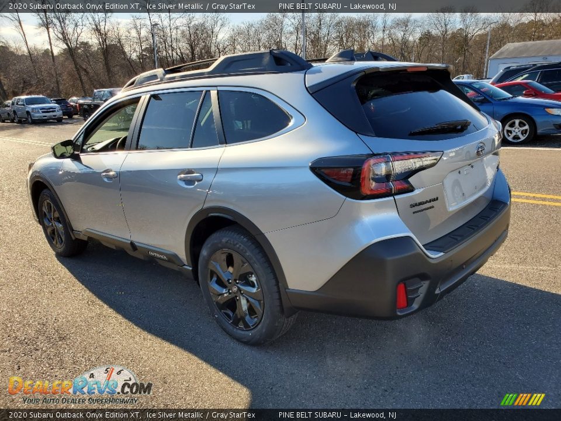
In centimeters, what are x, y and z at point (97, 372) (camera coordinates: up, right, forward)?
(-104, -117, 276)

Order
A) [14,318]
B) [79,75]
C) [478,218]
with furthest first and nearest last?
[79,75], [14,318], [478,218]

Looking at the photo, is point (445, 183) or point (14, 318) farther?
point (14, 318)

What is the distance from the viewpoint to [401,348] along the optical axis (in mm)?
2809

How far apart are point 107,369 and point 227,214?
4.19ft

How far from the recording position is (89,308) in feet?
11.6

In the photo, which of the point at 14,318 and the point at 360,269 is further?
the point at 14,318

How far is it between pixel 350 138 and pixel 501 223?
1.35 metres

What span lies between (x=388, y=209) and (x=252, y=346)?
138cm

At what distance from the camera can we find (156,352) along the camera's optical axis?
2.92 meters

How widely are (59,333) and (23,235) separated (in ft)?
8.96

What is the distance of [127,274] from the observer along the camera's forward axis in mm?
4191

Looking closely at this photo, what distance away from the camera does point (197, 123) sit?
120 inches

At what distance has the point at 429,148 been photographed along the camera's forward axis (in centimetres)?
234

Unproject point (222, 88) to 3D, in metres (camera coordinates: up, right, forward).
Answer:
(0.83, -0.39, 2.93)

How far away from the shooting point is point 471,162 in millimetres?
2613

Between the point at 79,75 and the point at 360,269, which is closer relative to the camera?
the point at 360,269

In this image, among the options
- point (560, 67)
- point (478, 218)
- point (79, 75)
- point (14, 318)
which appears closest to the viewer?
point (478, 218)

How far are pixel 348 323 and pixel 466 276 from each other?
0.93 meters

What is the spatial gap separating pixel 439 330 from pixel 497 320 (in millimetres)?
451

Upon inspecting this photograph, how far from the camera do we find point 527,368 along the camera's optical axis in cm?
254

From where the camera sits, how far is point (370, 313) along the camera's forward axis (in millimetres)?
2312

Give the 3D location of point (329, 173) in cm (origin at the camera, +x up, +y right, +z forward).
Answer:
(19, 26, 226)
